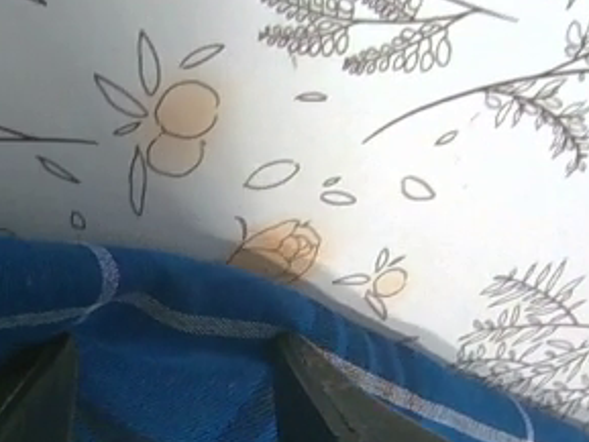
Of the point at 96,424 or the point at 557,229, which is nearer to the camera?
the point at 96,424

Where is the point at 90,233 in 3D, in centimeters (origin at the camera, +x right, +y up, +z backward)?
(-3.5, -0.2, -13.3)

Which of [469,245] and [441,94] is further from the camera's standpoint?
[469,245]

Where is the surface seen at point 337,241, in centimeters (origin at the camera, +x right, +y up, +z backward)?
(0.8, -0.4, -15.6)

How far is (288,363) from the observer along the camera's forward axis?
0.418 ft

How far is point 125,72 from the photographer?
0.118 metres

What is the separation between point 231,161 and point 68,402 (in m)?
0.050

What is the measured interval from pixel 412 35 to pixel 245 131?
0.031 m

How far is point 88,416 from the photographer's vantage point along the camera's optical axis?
14.7 cm

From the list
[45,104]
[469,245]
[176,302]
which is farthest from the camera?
[469,245]

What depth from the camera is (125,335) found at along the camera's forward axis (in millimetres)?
139

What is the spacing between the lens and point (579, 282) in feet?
0.634

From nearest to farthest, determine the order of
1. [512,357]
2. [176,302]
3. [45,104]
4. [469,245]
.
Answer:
[45,104]
[176,302]
[469,245]
[512,357]

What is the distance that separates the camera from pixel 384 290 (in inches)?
6.71

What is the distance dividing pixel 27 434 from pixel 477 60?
9.5 centimetres

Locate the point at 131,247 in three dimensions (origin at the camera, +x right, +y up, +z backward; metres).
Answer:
(-0.029, -0.005, -0.138)

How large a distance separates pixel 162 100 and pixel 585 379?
0.151 meters

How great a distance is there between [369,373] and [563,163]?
56 millimetres

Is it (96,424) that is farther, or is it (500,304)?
(500,304)

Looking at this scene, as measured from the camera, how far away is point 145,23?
11.5 centimetres

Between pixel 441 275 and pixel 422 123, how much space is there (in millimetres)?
41

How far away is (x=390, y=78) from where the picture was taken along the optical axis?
0.452 ft

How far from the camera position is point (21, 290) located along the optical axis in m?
0.120
